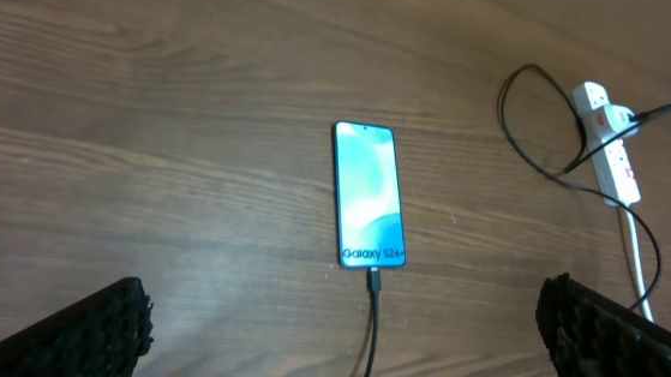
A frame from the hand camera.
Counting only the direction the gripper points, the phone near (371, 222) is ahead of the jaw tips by 268 mm.
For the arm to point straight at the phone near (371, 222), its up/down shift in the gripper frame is 165 mm down.
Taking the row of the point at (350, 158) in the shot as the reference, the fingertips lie below it.
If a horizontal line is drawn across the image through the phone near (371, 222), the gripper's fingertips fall below it.
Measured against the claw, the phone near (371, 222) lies right.
